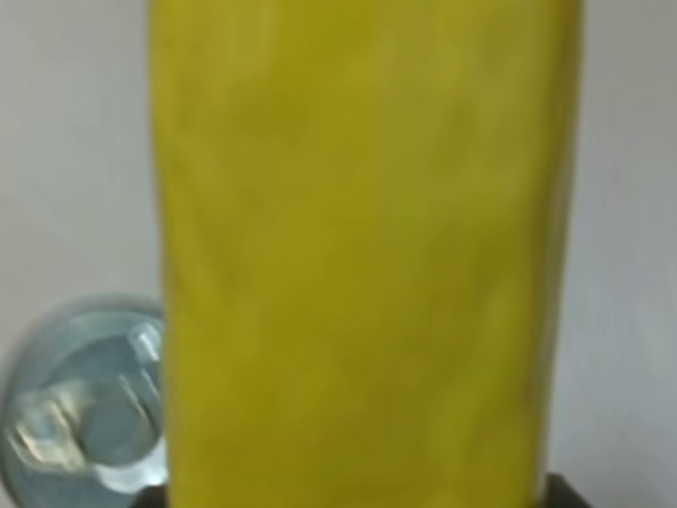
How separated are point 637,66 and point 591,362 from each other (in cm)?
9.1

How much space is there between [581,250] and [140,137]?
0.447 feet

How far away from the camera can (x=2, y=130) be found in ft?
0.994

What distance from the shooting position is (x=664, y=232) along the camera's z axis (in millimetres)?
315

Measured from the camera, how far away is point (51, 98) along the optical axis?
305 millimetres

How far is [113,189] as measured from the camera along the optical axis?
0.304 metres

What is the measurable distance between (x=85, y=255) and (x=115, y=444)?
0.196ft

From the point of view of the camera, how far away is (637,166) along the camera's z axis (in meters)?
0.316

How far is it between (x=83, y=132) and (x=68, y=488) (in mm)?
104

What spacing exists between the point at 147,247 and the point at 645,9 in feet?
0.550

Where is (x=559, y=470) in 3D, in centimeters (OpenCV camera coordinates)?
(6.5, 6.4, 30.5)

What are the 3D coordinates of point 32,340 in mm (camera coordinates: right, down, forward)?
(-89, 25, 297)

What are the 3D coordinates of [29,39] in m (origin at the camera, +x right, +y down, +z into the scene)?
(-0.091, -0.063, 0.306)

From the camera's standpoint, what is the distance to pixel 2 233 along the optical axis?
30.0 cm

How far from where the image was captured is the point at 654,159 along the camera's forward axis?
0.317 m

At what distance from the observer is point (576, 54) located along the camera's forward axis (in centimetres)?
31.2

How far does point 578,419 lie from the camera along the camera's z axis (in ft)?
1.007

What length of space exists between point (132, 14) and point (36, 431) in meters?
0.126
